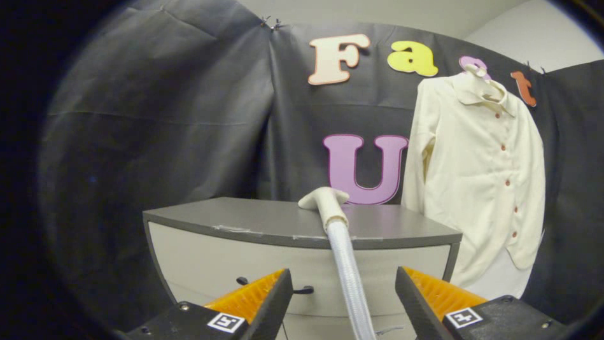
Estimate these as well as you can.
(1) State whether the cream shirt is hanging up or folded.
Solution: Hanging up
(2) Depth reading at the cabinet at (253, 218)?
Solution: It's 13.8 inches away.
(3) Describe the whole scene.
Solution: A grey-topped cabinet with pale fronts stands before a black fabric backdrop decorated with large colourful letters. A cream long-sleeved shirt hangs on the right, and a pale T-shaped tool with a long, light-coloured tube or handle leans over the cabinet's front edge. Two black and orange gripper fingers with square markers reach in from the bottom.
(4) The cream button-front shirt at (482, 164) and the spot at (368, 150): which of them is farther from the lens?
Solution: That's the spot at (368, 150).
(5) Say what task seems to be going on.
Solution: The gripper seems to be about to pick up the pale T-shaped tool, perhaps to steam the garment.
(6) Looking at this photo, what's the depth of the spot at (253, 196)?
Solution: Looks like 28.3 inches.
